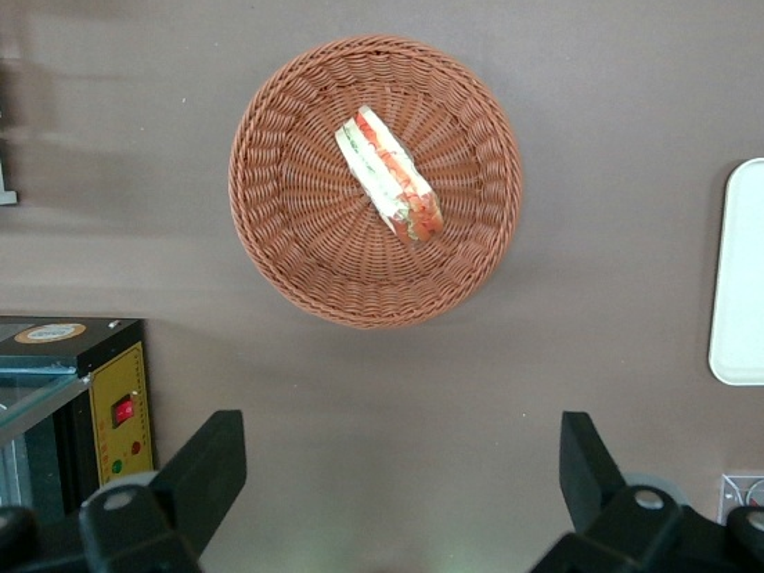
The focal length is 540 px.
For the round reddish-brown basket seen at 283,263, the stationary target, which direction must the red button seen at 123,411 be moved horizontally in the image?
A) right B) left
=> A) right
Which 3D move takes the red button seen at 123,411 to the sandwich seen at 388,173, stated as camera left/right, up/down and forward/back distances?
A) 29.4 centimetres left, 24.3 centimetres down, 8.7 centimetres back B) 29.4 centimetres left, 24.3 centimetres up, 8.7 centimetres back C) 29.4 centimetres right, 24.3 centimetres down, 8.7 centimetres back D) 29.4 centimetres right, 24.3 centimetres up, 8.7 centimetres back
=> D) 29.4 centimetres right, 24.3 centimetres up, 8.7 centimetres back
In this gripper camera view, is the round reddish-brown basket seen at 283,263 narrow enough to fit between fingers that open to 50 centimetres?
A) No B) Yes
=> B) Yes
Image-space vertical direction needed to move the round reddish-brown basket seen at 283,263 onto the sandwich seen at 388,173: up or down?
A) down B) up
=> B) up
